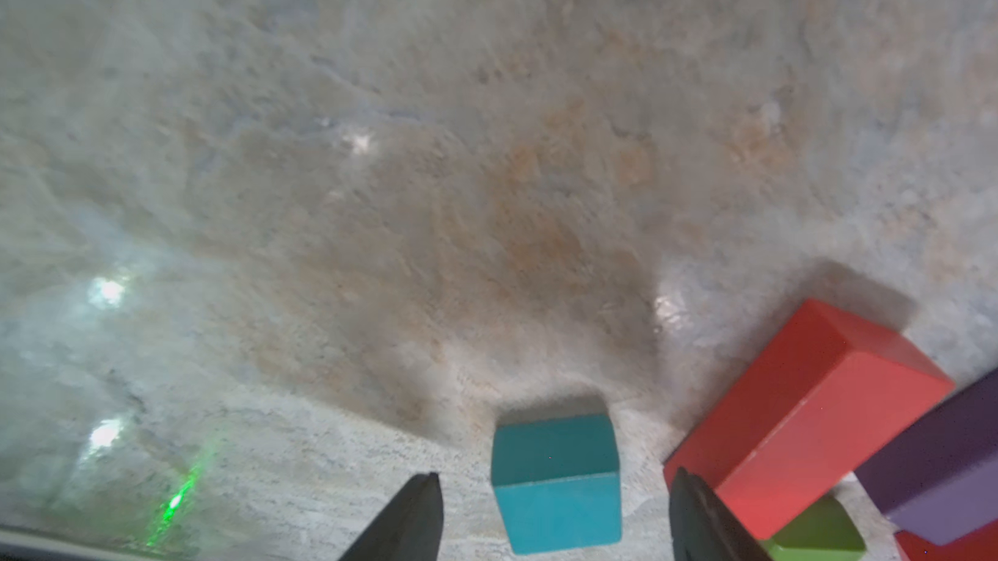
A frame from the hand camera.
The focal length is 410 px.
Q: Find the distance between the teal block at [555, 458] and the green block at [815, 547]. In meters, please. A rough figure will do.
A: 0.08 m
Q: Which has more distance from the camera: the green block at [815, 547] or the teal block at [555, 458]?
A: The green block
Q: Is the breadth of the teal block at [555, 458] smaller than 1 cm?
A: No
